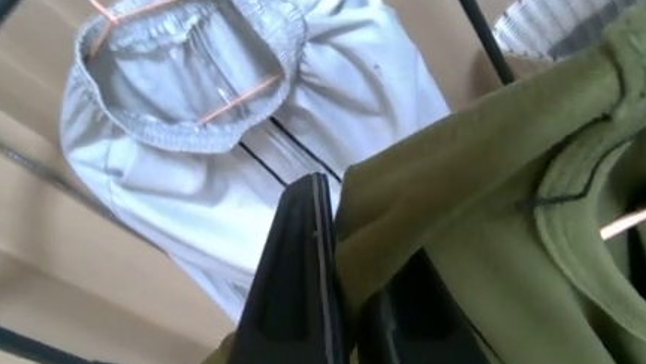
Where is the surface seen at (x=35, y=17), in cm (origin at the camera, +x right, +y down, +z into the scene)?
(-39.1, -22.4, 65.9)

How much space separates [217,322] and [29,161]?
1.531 feet

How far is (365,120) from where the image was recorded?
1.784ft

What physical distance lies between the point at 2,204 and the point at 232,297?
38.3 centimetres

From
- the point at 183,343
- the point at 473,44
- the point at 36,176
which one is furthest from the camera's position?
the point at 473,44

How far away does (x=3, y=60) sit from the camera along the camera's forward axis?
2.098ft

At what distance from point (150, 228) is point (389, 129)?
1.223 feet

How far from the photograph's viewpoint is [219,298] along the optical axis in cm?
83.1

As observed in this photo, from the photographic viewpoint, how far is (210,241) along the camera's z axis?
2.314ft

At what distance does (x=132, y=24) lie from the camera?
0.500 metres

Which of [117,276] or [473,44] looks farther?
[473,44]

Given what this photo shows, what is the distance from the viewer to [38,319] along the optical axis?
70.6cm

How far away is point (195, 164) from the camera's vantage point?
2.004 ft

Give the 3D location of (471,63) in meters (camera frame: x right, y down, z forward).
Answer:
(0.377, -0.298, 1.275)

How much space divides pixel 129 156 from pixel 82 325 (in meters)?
0.341

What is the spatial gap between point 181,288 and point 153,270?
0.072 m

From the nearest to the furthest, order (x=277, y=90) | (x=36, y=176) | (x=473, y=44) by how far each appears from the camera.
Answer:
1. (x=277, y=90)
2. (x=36, y=176)
3. (x=473, y=44)

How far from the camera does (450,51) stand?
3.990 feet

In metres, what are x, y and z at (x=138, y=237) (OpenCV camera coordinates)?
(-0.288, 0.086, 0.749)

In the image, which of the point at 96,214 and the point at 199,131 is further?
the point at 96,214

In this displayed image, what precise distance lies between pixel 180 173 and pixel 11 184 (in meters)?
0.243

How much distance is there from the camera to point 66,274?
75.3 centimetres

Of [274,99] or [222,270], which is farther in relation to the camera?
[222,270]
